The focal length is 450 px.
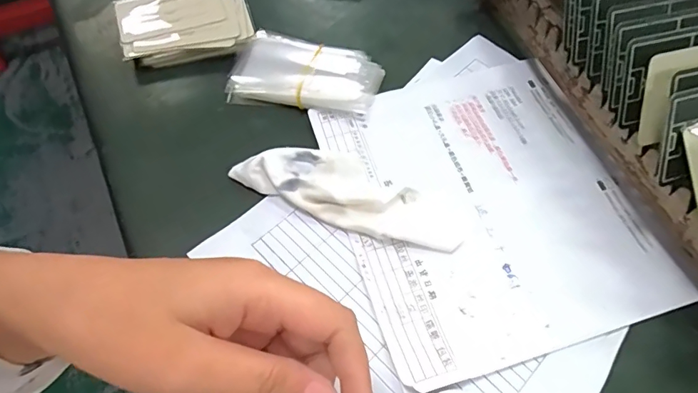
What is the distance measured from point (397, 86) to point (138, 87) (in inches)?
8.15

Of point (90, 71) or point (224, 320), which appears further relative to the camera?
point (90, 71)

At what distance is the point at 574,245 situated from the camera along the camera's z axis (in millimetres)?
289

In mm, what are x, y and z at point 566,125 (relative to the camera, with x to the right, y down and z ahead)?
(163, -53, 337)

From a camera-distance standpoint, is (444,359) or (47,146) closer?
(444,359)

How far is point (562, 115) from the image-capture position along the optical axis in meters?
0.34

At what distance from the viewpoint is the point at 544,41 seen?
33.5 cm

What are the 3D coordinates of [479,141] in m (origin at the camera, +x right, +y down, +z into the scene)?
(0.096, -0.041, 0.328)

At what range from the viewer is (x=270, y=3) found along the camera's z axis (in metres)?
0.40

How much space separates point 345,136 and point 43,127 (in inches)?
54.23

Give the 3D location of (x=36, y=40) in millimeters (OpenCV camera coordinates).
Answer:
(-1025, -512, 1472)

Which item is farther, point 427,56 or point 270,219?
point 427,56

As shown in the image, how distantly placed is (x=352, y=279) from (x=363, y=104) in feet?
0.45

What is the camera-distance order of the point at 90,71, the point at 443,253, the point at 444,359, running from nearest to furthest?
the point at 444,359 < the point at 443,253 < the point at 90,71

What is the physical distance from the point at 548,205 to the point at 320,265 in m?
0.16

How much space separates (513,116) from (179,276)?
0.27 m

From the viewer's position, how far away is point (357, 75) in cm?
35.3

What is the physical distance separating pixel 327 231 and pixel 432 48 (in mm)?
188

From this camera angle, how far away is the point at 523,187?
309 mm

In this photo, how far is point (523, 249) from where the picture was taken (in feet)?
0.94

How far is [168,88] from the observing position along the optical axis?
358 mm

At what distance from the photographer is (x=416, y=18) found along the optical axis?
1.304 ft

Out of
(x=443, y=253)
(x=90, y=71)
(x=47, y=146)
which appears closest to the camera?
(x=443, y=253)
